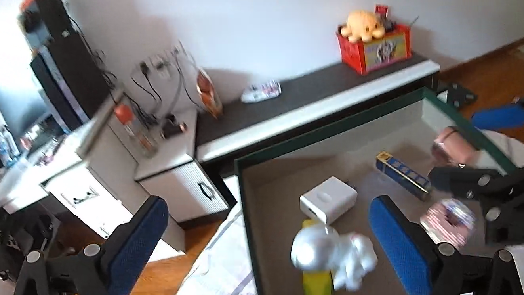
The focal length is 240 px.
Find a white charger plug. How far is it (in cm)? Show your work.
Pixel: (328, 198)
Endpoints: (307, 217), (347, 184)
Span in pixels = √((347 − 307)² + (217 − 184)²) = 52 px
Physical span ≈ 5.5 cm
Distance from the camera = focal length × physical span ÷ span in pixels = 240 × 5.5 ÷ 52 = 25.4 cm
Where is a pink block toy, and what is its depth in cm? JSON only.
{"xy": [449, 221], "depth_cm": 17.4}
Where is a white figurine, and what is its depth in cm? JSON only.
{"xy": [328, 253], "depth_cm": 17.4}
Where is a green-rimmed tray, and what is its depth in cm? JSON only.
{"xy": [249, 223], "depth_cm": 22.7}
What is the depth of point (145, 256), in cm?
7.9
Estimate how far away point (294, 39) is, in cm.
113.4
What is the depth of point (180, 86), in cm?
113.3
